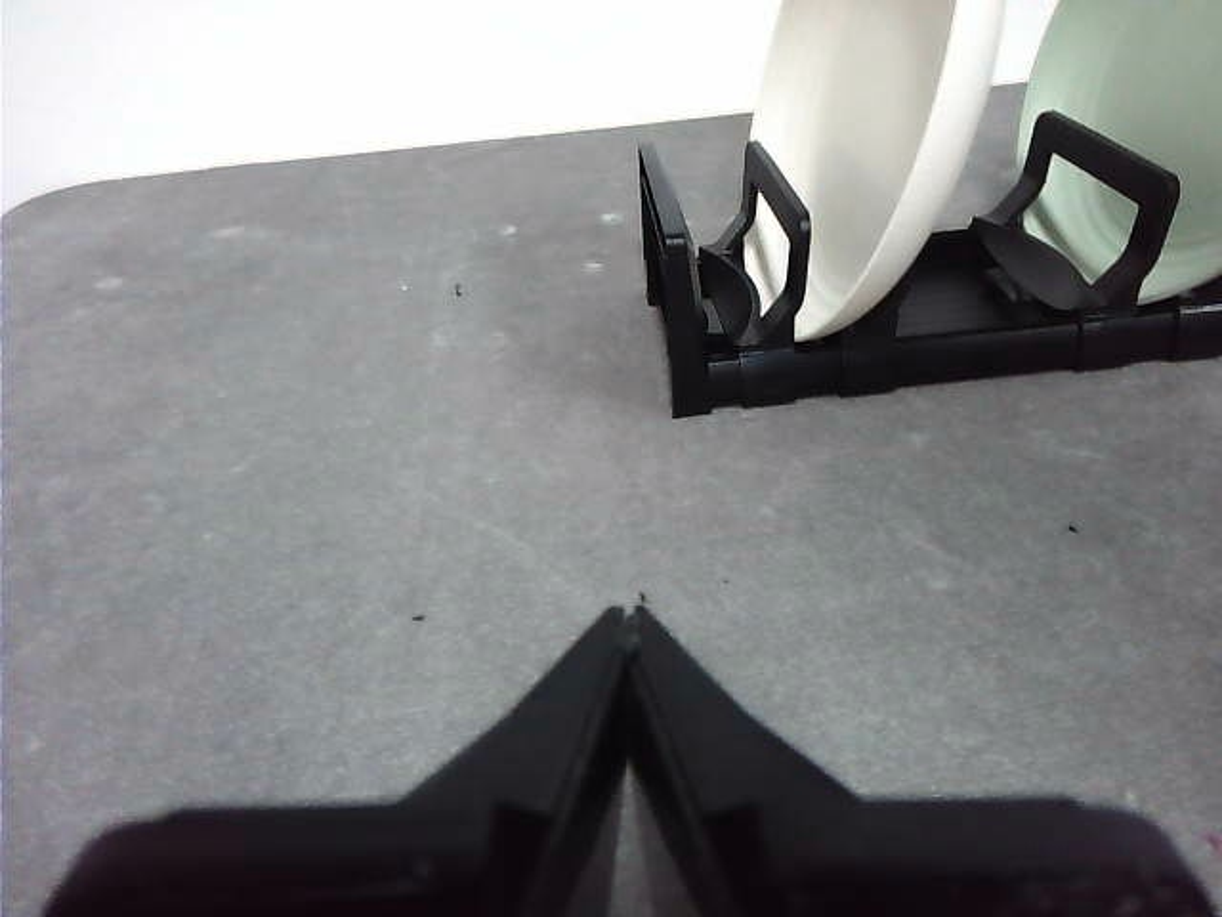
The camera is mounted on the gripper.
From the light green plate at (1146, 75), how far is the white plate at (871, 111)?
approx. 134mm
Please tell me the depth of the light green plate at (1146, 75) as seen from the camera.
approx. 390mm
